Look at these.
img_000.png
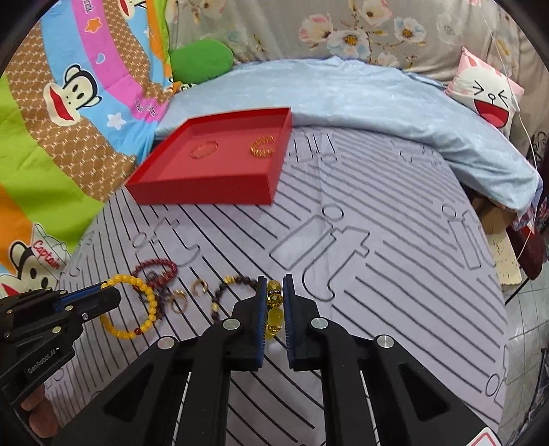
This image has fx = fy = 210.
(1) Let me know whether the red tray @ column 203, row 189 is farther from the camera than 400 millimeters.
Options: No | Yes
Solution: No
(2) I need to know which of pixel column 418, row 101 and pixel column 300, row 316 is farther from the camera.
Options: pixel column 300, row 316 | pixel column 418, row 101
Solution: pixel column 418, row 101
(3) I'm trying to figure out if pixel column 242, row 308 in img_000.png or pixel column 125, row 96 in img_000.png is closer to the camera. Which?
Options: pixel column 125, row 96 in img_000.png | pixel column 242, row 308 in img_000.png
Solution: pixel column 242, row 308 in img_000.png
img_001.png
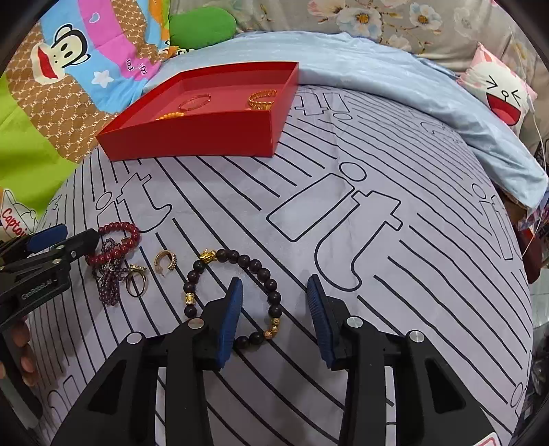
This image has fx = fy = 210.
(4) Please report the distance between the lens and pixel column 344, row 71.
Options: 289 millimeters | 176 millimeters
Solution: 289 millimeters
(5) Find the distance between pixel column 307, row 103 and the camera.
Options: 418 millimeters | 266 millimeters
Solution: 266 millimeters
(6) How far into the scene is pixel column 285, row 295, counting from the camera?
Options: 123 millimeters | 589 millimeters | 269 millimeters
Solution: 123 millimeters
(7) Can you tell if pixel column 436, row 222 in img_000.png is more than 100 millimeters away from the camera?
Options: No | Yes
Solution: Yes
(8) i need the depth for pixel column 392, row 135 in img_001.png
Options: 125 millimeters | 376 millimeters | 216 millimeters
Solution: 216 millimeters
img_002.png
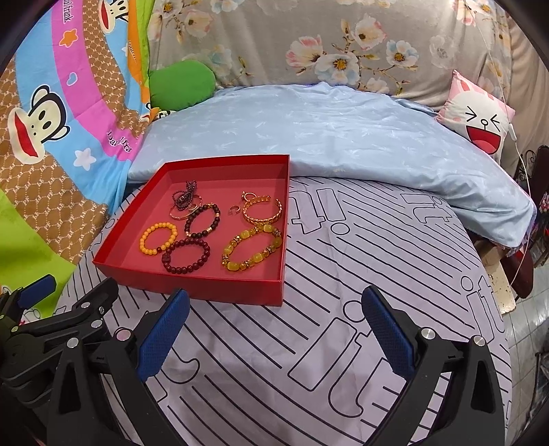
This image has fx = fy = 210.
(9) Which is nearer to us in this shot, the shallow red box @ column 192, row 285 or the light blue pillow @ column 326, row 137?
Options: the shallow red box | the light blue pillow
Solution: the shallow red box
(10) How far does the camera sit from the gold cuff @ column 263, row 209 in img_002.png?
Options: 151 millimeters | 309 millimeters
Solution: 309 millimeters
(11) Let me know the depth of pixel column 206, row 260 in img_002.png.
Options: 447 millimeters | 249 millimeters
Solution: 249 millimeters
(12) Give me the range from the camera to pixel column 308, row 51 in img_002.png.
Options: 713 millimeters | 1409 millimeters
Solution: 713 millimeters
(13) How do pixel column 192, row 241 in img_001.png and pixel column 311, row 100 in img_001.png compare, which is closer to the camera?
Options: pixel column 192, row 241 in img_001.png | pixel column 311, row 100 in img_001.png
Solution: pixel column 192, row 241 in img_001.png
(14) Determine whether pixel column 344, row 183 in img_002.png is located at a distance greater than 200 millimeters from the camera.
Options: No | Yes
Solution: Yes
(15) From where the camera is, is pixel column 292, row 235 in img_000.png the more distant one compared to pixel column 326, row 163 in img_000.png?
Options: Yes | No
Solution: No
